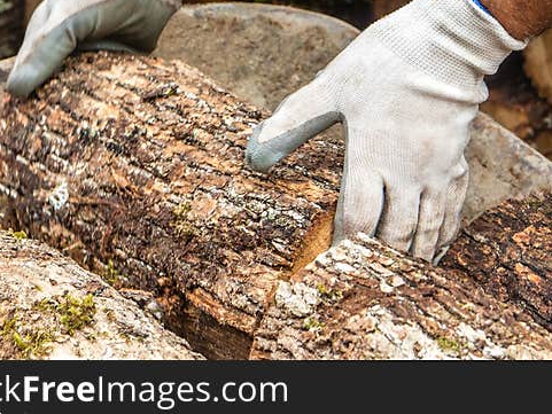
Of the white work glove seen at 398,118 and the point at 98,46, the camera is closer to the white work glove seen at 398,118.
The z-distance from the camera to the point at 69,180 is 123.1 cm.
The segment joining the point at 69,180 and the point at 200,318 has a length of 18.6 cm.
In the real scene, the log seen at 162,190 and the white work glove seen at 398,118 are separated by 18.9 cm, point to point.
